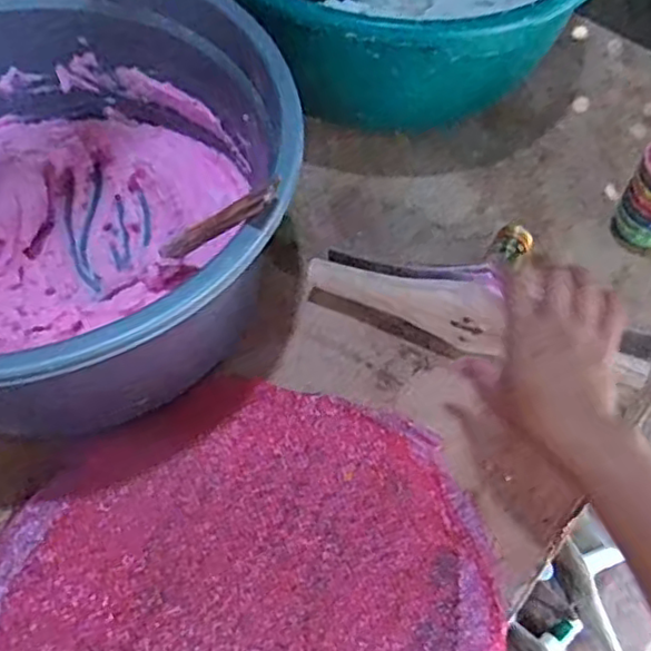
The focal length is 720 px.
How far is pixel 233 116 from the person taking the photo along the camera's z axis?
665 mm

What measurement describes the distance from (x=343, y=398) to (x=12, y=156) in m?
0.38

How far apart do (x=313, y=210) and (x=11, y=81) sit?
305mm

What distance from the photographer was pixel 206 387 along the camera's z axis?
0.62m

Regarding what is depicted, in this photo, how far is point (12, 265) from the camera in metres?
0.67

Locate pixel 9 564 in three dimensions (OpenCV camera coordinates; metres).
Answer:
(-0.228, 0.176, 0.525)

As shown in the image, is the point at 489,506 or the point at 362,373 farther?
the point at 362,373

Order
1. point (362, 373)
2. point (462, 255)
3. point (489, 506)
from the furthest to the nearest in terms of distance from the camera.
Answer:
point (462, 255)
point (362, 373)
point (489, 506)

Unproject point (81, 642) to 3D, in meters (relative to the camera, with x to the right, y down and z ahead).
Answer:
(-0.169, 0.223, 0.493)

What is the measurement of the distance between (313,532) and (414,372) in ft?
0.55

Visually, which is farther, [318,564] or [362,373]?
[362,373]

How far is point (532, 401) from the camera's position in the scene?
482 mm

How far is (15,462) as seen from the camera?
1.873ft

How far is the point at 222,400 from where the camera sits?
0.61m

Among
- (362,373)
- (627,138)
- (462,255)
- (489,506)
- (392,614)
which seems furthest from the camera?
(627,138)

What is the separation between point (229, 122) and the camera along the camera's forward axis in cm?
67.3

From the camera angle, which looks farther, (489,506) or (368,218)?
(368,218)

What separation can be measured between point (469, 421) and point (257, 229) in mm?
239

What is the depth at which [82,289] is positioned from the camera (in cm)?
67.7

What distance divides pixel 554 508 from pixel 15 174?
0.55 metres

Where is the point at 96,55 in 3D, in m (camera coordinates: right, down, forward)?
(-0.209, -0.245, 0.721)

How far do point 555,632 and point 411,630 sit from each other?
66.0cm

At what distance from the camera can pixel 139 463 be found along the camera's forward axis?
0.57m
